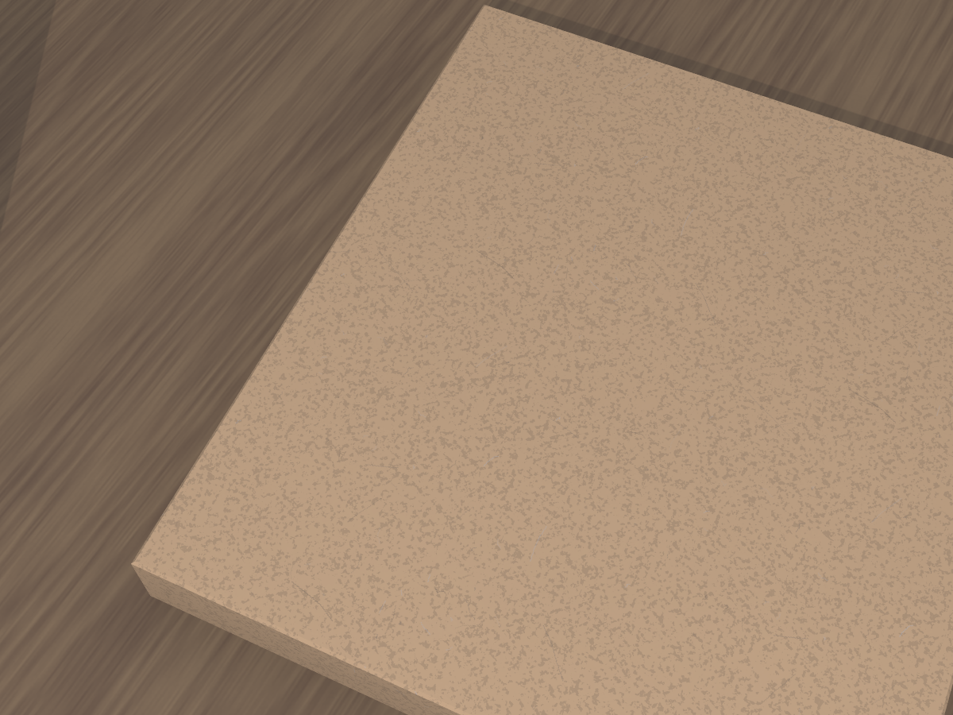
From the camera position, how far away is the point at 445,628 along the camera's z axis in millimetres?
304

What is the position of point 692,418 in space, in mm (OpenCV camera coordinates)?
(55, 16, 332)

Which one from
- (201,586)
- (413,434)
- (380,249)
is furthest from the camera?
(380,249)

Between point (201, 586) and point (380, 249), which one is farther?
point (380, 249)

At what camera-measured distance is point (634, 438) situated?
0.329 metres

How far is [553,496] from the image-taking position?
32.1 cm

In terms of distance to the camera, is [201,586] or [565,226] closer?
[201,586]

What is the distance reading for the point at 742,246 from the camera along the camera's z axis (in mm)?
360

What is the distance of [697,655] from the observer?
300mm

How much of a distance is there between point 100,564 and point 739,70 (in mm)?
253

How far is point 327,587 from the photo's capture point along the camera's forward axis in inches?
12.15

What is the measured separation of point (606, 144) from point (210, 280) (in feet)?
0.406

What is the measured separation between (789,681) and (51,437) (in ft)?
0.671

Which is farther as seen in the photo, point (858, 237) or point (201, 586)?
point (858, 237)

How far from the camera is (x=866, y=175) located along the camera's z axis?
0.373 metres

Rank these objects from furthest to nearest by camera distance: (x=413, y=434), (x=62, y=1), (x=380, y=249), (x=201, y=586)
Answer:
(x=62, y=1) → (x=380, y=249) → (x=413, y=434) → (x=201, y=586)

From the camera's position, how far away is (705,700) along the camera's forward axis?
29.5 cm

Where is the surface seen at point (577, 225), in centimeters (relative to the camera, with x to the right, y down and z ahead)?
(2.9, -3.7, 36.4)

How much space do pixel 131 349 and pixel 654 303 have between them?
149 millimetres

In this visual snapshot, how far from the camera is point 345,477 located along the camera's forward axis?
12.74 inches

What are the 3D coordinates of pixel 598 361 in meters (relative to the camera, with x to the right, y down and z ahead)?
(0.032, 0.001, 0.341)

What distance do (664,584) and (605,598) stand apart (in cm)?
1.5

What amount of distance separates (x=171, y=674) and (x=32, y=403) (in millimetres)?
91
